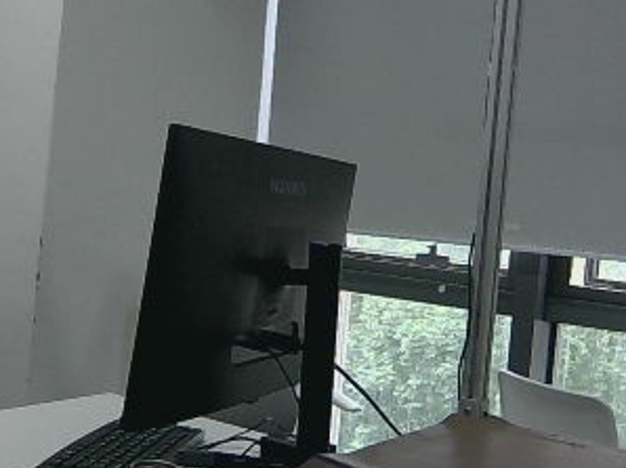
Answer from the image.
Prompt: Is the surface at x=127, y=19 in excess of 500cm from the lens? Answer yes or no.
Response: No.

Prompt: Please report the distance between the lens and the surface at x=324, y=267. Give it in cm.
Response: Around 118cm.

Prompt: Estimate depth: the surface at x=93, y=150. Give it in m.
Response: Around 2.42m.

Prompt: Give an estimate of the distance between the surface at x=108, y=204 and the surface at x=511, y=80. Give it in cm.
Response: Around 139cm.

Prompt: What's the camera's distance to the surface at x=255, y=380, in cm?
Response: Around 120cm.

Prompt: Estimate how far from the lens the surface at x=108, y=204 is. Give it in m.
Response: Around 2.48m.

